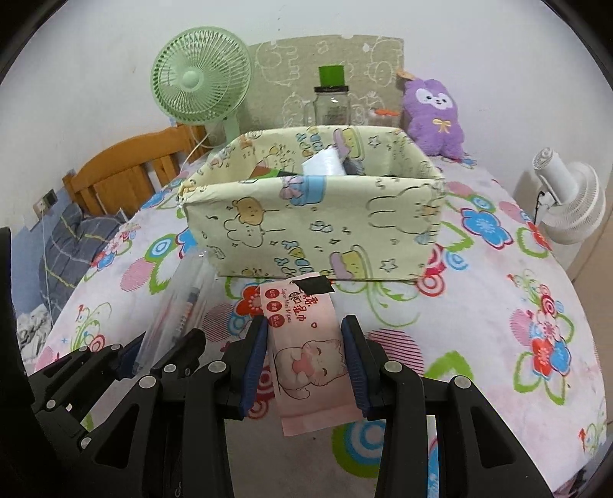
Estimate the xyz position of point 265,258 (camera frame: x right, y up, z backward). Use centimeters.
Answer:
(-3.2, 0.4, -19.0)

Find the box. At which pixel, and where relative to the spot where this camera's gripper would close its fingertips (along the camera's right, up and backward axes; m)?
(314, 230), offset (0.006, 0.059, -0.037)

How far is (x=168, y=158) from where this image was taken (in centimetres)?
62.4

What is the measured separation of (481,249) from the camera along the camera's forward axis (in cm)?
21.2

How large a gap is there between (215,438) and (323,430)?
10.3 centimetres

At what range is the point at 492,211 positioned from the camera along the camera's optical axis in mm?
262

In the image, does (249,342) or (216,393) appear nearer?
(216,393)

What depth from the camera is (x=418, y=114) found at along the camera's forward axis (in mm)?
395

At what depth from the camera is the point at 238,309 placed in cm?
19.6

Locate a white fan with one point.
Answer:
[571,199]

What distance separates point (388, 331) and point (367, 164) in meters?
0.196

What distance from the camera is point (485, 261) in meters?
0.199

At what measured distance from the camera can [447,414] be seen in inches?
2.18

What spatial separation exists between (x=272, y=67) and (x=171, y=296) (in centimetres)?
60.5

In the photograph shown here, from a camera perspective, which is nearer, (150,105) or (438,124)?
(438,124)

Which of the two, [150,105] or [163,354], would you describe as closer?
[163,354]

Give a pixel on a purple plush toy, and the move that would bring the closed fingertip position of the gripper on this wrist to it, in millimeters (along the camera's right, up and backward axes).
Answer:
(435, 115), offset (277, 349, -244)

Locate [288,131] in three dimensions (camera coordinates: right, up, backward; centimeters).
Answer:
(-2.0, 15.5, -25.0)

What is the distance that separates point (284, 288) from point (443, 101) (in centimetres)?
54.3

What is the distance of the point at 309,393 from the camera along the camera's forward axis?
97 millimetres
